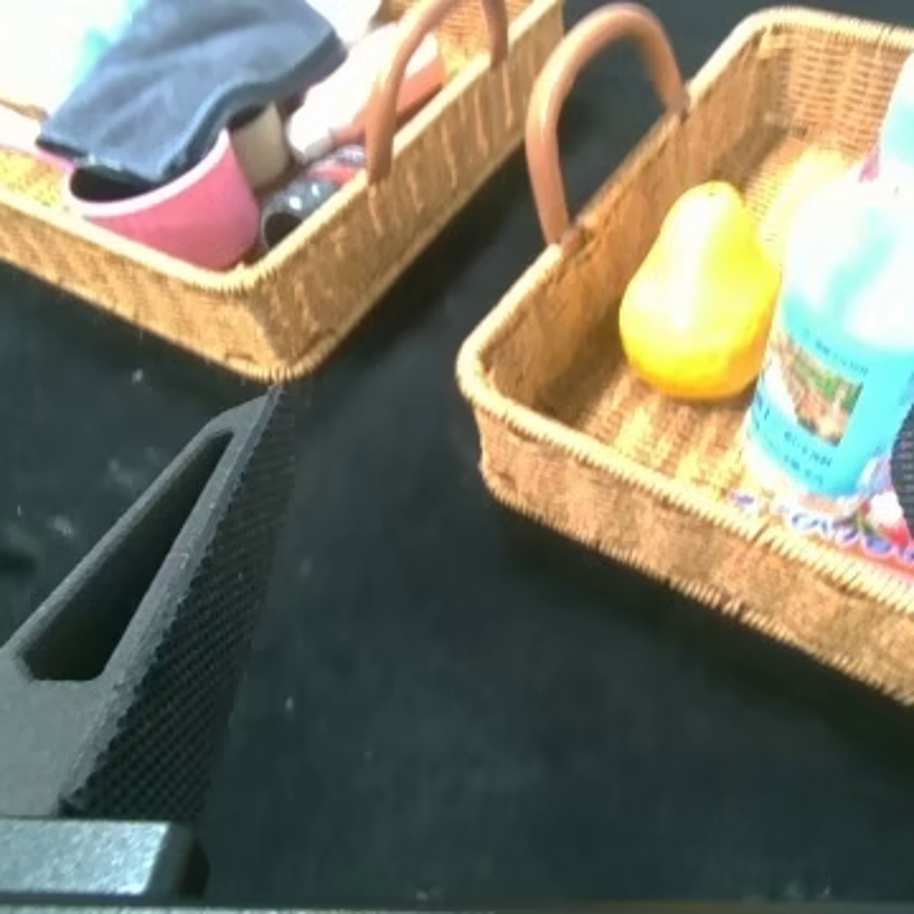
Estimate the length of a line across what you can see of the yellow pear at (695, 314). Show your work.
Physical span ≈ 8.7 cm
Edges: (677, 394), (726, 184)
Span in pixels = sqrt((726 - 677)^2 + (394 - 184)^2) = 216 px
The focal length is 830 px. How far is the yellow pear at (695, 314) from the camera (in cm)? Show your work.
Depth = focal length * physical span / span in pixels = 830 * 8.7 / 216 = 33.4 cm
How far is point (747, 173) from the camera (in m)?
0.465
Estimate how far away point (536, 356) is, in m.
0.363
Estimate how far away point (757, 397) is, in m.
0.315
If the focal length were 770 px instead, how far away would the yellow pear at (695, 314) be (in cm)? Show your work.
Depth = focal length * physical span / span in pixels = 770 * 8.7 / 216 = 31.0 cm
